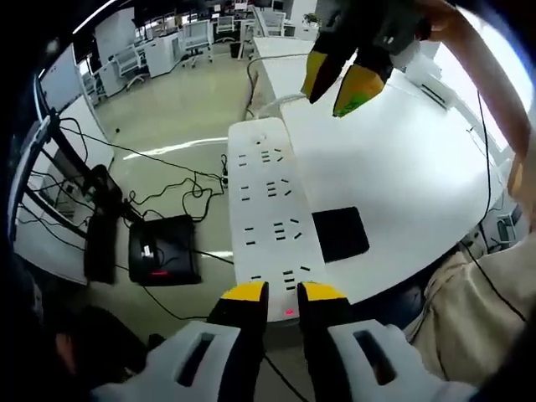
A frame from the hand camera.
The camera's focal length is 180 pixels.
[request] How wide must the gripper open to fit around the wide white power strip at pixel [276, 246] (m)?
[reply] Approximately 0.07 metres.
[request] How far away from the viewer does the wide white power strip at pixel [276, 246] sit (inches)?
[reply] The depth is 6 inches.
